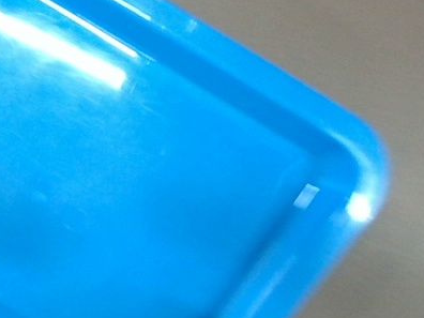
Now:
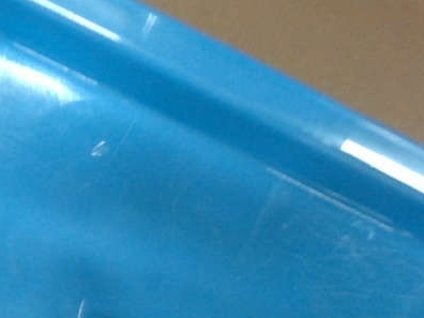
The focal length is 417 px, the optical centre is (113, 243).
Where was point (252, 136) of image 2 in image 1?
[107, 13]
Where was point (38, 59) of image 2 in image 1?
out of view
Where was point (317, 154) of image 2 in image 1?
[139, 22]
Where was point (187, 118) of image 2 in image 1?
[74, 4]
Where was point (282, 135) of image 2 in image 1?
[117, 8]
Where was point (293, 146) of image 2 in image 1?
[127, 17]
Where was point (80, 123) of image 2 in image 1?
[13, 7]
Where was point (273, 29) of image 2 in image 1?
out of view
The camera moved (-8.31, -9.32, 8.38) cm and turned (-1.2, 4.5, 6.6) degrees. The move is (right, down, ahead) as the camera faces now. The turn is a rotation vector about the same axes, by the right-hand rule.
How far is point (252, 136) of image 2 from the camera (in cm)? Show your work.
Match in image 1: (107, 13)
Lens distortion: small
Corrected for the turn = (107, 13) rotated by (1.2, -4.5, -6.6) degrees = (46, 4)
Parallax in x = 46 - 252 = -206 px
Pixels from centre = 46 - 113 = -67 px
Depth = (focal length * move right - pixels from centre * move ahead) / parallax = (417 * (-8.31) - (-67) * 8.38) / (-206) = (-3465.27 - (-561.46)) / (-206) = -2903.81 / (-206) = 14.1 cm
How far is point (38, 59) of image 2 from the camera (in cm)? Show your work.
Match in image 1: out of view, so can't triangulate
Estimated depth ~ 14.9 cm
